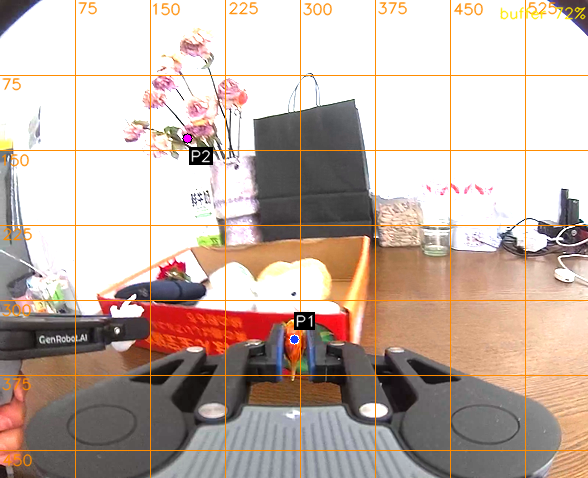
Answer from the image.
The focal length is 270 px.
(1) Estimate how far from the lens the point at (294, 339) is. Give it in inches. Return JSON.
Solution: {"answer_in": 4.8}
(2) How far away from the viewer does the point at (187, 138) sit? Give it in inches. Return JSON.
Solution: {"answer_in": 25.7}
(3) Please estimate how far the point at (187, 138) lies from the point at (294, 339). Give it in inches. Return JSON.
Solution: {"answer_in": 28.3}
